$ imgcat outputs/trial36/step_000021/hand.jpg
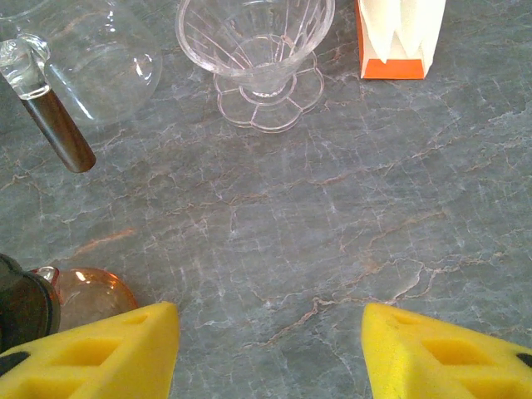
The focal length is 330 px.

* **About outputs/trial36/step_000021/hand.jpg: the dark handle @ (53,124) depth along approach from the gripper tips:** 6.0 in.
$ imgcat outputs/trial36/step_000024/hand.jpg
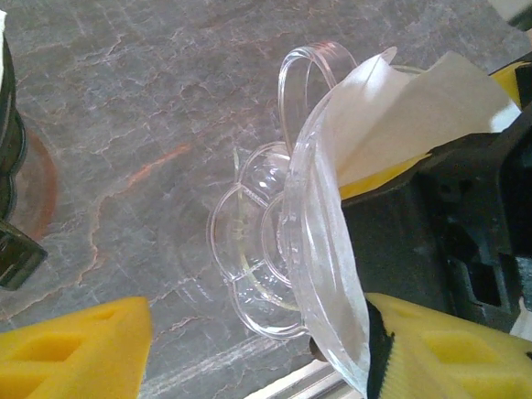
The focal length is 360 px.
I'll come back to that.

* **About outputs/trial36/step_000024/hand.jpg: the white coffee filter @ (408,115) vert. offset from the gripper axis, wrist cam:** 1.6 in up.
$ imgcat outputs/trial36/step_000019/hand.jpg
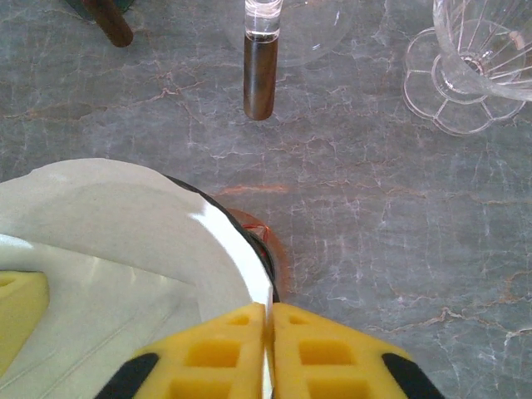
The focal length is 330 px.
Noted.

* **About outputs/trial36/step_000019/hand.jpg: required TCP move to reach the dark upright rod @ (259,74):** 0.3 in to the left, 2.0 in up, 5.9 in forward.
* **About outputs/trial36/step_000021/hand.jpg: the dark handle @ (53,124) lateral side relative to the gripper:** Left.
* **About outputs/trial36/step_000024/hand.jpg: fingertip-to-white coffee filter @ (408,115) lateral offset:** 2.0 in to the right.
